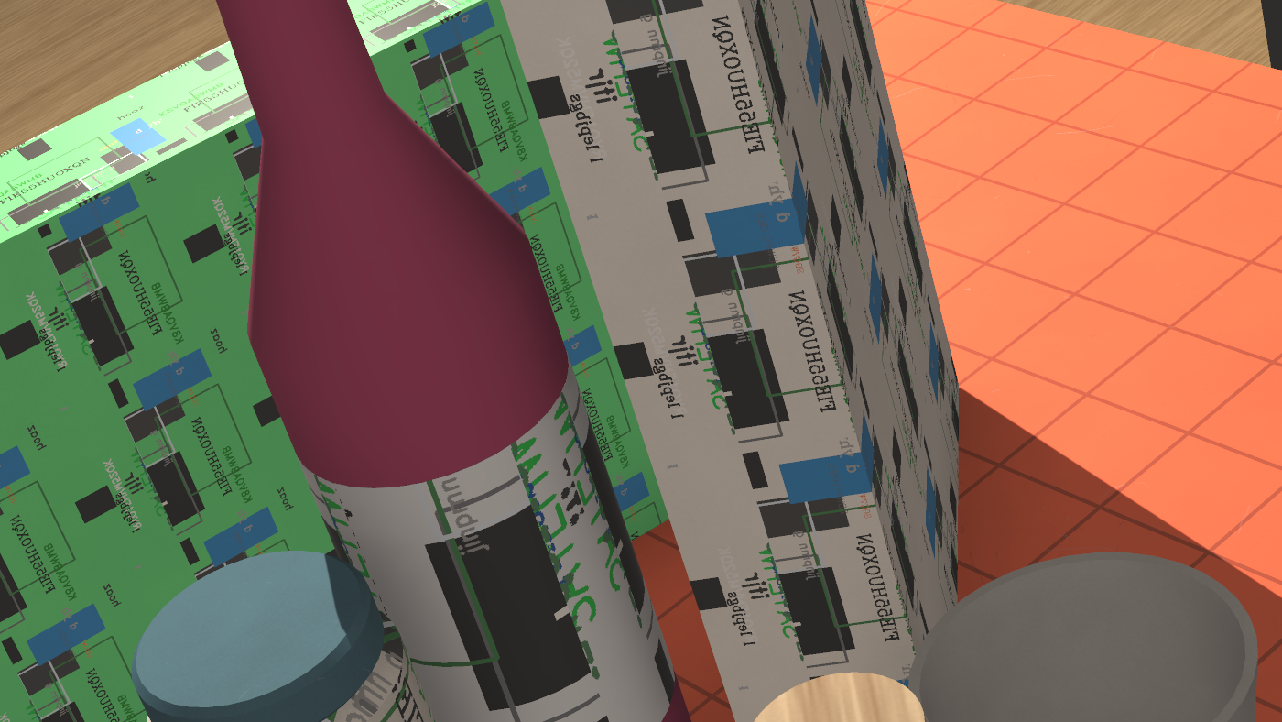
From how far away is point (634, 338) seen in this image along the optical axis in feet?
2.20

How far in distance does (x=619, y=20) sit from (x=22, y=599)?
28.0cm

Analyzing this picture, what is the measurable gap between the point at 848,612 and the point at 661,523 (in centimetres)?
18.6

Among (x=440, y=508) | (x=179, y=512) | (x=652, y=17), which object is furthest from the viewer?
(x=179, y=512)

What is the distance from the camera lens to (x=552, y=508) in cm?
69.7

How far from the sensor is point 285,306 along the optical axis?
0.67 metres

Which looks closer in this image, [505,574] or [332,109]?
[332,109]

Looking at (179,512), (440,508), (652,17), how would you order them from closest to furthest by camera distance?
1. (652,17)
2. (440,508)
3. (179,512)

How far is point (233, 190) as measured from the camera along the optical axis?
0.77m

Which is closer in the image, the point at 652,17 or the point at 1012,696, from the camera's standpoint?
the point at 652,17

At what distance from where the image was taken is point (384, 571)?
700mm

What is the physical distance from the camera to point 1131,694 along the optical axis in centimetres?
71.6

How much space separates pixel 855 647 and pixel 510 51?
0.21 m

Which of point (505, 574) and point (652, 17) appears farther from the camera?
point (505, 574)

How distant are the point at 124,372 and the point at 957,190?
371 mm

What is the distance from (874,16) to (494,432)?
1.714 ft

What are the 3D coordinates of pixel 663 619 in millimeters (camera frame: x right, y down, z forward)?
(7, 82, 852)

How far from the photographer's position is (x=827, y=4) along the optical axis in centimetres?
75.3

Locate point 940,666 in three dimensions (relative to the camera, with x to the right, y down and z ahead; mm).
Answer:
(77, 79, 693)

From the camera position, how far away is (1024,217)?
0.99 m

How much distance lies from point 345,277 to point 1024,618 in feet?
0.66

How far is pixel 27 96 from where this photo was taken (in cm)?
361.3

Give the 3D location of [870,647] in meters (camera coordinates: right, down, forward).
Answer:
(0.061, 0.077, 0.721)
